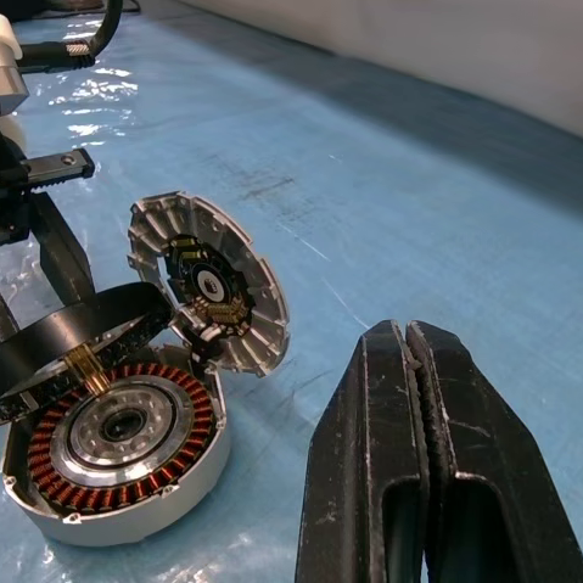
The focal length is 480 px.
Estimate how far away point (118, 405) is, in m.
0.23
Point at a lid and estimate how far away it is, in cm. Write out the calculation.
Position in the image: (191, 251)
Endpoints: (154, 198), (270, 370)
Size in the image = √((270 − 154)² + (370 − 198)²) = 207 px
Actual size ≈ 8.7 cm
Depth = focal length × actual size / size in the image = 480 × 8.7 / 207 = 20.2 cm
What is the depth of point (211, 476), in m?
0.21
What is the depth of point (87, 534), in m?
0.19
